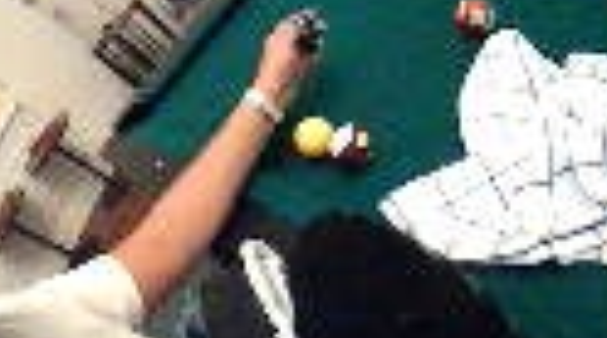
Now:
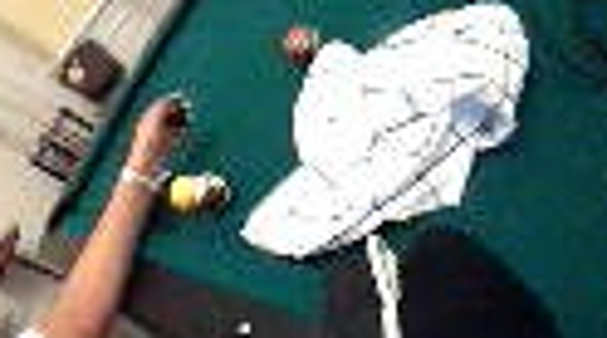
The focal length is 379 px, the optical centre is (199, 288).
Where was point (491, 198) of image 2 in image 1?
out of view
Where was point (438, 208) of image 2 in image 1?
[597, 263]
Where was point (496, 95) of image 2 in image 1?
out of view
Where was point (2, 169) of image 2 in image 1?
[60, 52]
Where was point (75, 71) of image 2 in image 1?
out of view
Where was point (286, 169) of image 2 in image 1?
[447, 154]
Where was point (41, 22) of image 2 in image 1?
out of view
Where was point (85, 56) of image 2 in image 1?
out of view
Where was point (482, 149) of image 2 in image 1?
out of view
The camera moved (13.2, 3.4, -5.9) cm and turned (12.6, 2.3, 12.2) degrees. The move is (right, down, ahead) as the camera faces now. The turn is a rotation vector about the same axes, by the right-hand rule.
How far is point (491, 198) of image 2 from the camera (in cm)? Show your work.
Match in image 1: out of view, so can't triangulate
Depth ≈ 31.3 cm
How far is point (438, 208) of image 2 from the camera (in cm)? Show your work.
Match in image 1: (597, 263)
Lens distortion: too large to triangulate
Depth ≈ 34.8 cm
